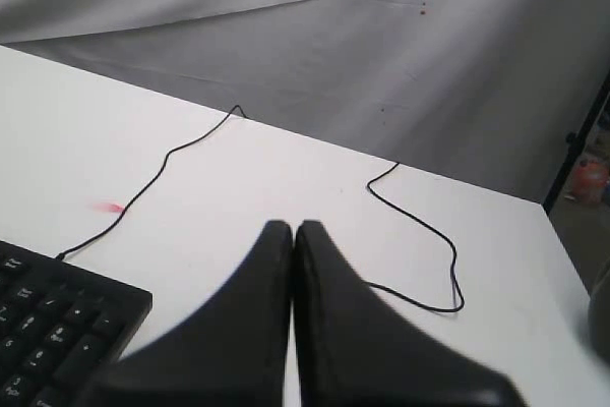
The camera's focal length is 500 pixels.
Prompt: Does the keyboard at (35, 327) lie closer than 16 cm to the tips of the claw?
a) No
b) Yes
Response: a

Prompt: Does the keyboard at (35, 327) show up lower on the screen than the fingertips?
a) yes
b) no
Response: a

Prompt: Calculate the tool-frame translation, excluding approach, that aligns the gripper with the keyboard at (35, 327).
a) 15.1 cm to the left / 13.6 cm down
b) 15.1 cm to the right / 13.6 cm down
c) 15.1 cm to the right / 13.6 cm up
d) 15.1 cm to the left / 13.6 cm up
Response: a

